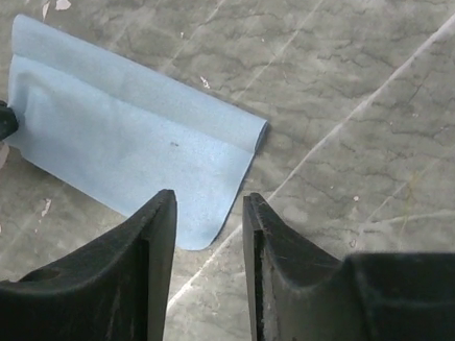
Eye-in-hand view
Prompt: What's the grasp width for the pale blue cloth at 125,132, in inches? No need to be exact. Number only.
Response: 3

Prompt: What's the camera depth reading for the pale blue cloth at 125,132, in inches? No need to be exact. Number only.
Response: 8

